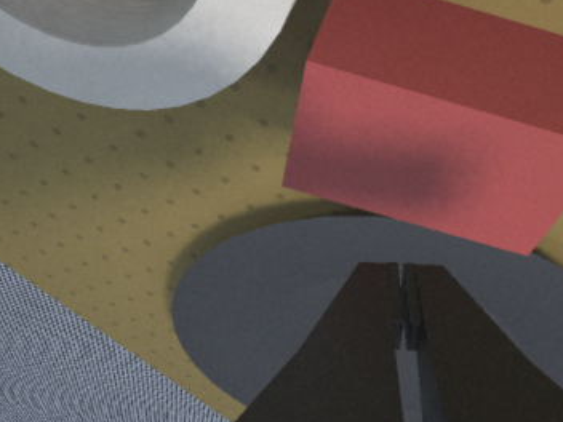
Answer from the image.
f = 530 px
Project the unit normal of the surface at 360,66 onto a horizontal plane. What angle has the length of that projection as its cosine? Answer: 1 degree.
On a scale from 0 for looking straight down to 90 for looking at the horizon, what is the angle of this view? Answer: 49 degrees.
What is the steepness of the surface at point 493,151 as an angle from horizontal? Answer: 0 degrees.
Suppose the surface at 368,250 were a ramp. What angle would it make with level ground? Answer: 9 degrees.
